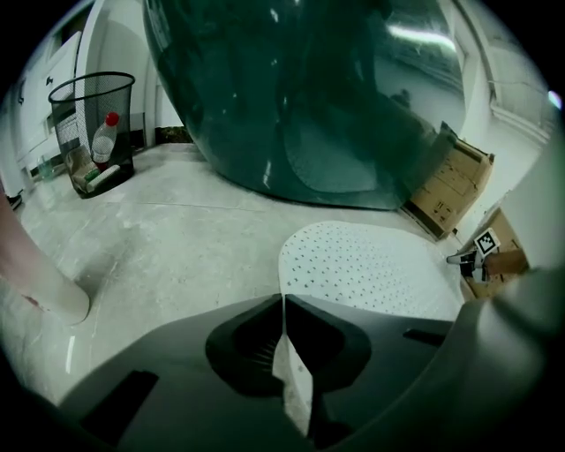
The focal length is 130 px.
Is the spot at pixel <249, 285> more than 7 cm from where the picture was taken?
Yes

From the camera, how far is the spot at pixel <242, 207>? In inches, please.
About 9.7 in

